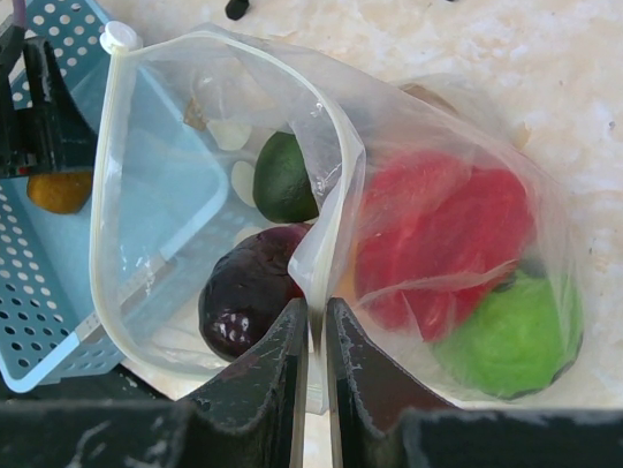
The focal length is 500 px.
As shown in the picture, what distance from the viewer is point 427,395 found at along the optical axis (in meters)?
0.080

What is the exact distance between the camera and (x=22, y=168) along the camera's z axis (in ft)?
1.243

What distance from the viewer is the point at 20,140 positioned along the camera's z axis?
0.376 m

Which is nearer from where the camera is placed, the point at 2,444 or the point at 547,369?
the point at 2,444

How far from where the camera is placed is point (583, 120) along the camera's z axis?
1.043ft

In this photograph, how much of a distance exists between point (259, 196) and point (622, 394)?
240mm

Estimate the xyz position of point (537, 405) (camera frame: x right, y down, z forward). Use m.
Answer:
(0.136, 0.103, 0.292)

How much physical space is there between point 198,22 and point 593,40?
13.19 inches

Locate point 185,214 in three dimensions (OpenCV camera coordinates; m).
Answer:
(-0.078, -0.012, 0.314)

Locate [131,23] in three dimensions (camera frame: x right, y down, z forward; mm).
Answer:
(-179, -210, 503)

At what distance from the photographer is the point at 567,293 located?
288 mm

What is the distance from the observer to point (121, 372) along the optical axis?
0.411 metres

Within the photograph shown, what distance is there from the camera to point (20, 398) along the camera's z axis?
0.440 m

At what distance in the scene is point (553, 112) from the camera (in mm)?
326

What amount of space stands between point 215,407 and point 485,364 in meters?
0.221

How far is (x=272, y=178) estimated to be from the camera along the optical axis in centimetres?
29.1

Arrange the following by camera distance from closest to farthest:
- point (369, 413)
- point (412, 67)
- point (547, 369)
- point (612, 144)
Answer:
point (369, 413), point (547, 369), point (612, 144), point (412, 67)

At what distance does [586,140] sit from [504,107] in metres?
0.057

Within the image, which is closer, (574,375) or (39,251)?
(574,375)

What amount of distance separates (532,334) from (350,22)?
0.282m

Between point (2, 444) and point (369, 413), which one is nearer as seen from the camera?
point (2, 444)

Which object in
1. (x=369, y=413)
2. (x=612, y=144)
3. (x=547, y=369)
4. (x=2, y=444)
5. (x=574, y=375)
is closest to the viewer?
(x=2, y=444)

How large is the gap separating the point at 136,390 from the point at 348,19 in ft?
1.133
